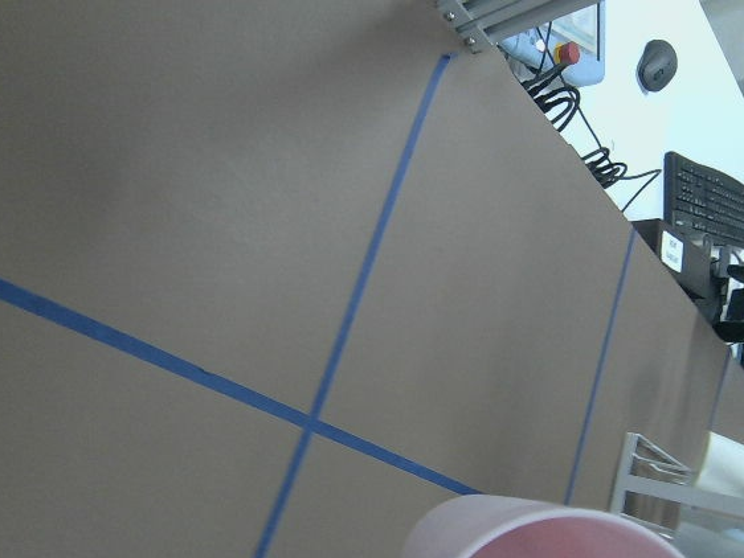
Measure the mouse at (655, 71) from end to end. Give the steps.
Physical size ≈ 9.2 cm
Edge pixels: (648, 90), (666, 42)
Apparent size = sqrt((666 - 648)^2 + (90 - 42)^2) = 51 px
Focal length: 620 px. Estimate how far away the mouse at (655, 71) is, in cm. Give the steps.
Depth = focal length * physical size / apparent size = 620 * 9.2 / 51 = 111.8 cm
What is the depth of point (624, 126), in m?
1.008
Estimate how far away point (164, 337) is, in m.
0.375
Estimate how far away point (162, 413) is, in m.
0.374
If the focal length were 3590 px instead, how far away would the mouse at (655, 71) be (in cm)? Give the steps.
Depth = focal length * physical size / apparent size = 3590 * 9.2 / 51 = 647.6 cm
